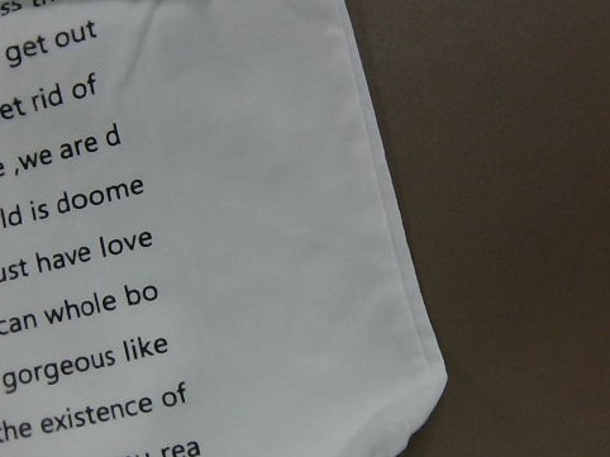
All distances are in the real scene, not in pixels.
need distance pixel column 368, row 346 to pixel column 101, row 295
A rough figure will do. 11 centimetres
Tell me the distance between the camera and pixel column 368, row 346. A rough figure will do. 23 centimetres
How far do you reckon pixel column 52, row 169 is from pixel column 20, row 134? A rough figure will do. 2 centimetres
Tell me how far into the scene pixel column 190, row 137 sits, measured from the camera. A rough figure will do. 25 centimetres
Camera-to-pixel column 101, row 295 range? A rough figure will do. 25 centimetres
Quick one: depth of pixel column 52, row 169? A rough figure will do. 25 centimetres
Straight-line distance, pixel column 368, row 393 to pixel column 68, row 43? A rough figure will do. 19 centimetres
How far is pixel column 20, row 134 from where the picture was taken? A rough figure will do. 25 centimetres
